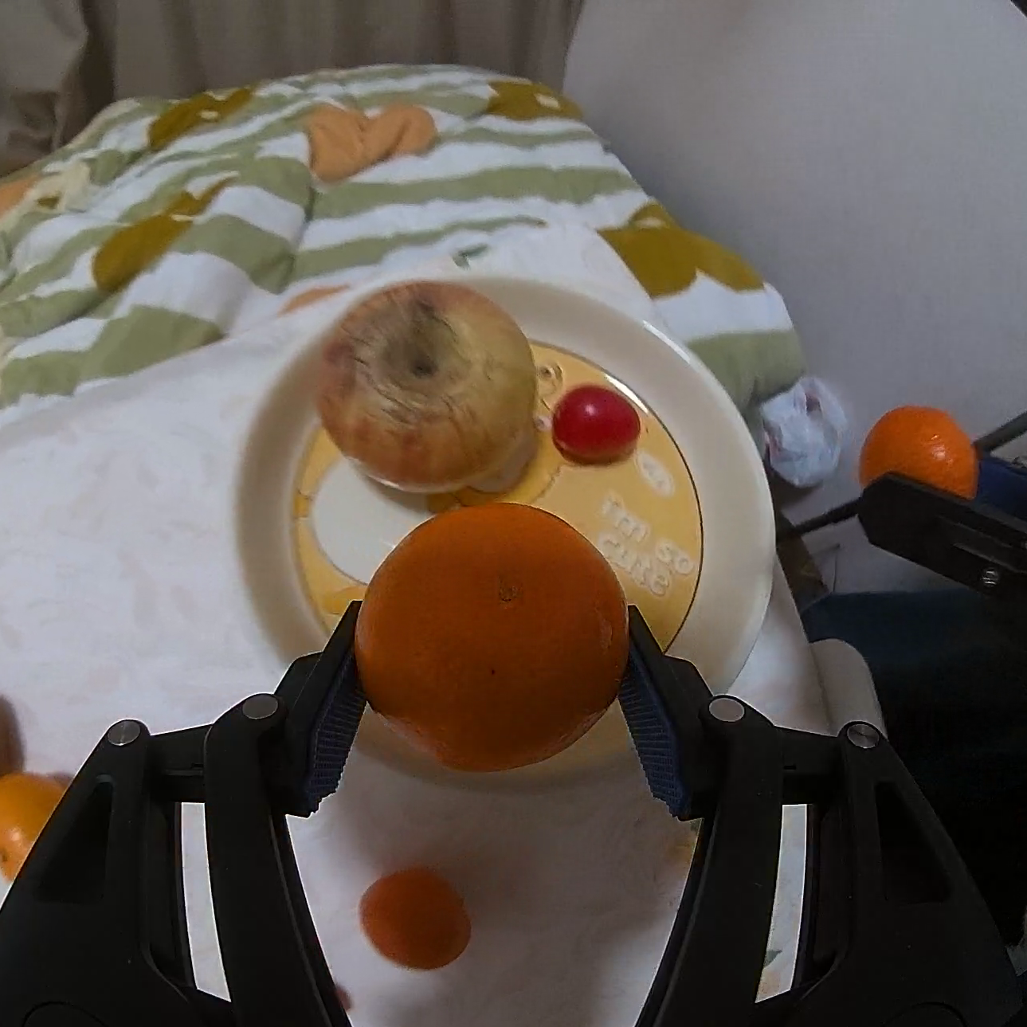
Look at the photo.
For an observer way out past the red cherry tomato at column 593, row 422 and the orange at column 491, row 624, facing the camera, which would be the background object, the red cherry tomato at column 593, row 422 or the orange at column 491, row 624?
the orange

To stretch a string straight from the camera to one object, which needs the shorter string, the orange at column 491, row 624 or the red cherry tomato at column 593, row 422?
the orange

